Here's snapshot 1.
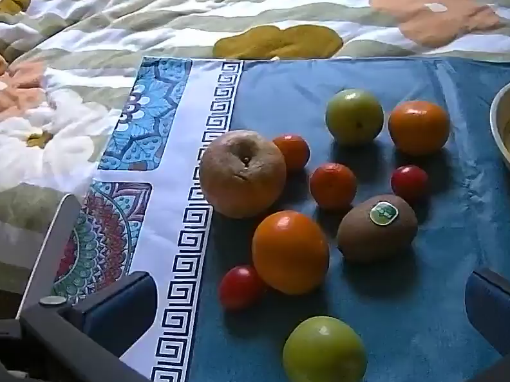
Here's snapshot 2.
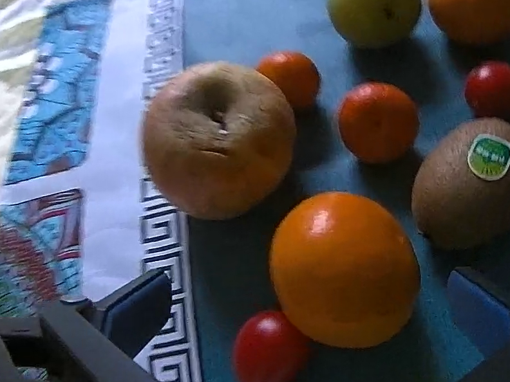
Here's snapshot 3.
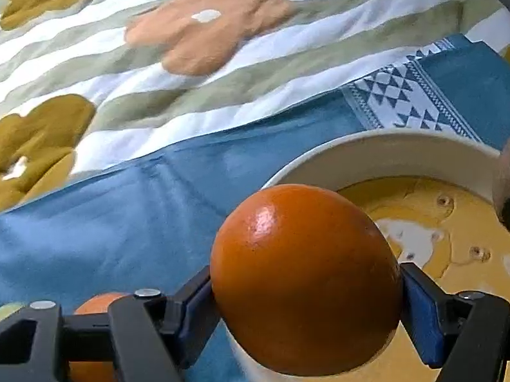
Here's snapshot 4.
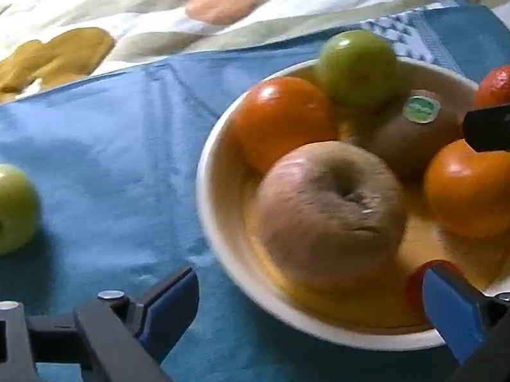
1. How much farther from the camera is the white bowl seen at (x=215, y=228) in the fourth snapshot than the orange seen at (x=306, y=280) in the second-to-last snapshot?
12.1 centimetres.
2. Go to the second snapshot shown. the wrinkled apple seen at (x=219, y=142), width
6.9 centimetres.
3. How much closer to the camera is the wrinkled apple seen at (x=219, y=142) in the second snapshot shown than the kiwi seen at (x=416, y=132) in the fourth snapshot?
7.7 centimetres.
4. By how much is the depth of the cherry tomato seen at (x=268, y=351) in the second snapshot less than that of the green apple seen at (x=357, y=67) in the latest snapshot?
10.1 centimetres.
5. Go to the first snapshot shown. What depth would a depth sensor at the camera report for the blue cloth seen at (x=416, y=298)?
34.7 centimetres.
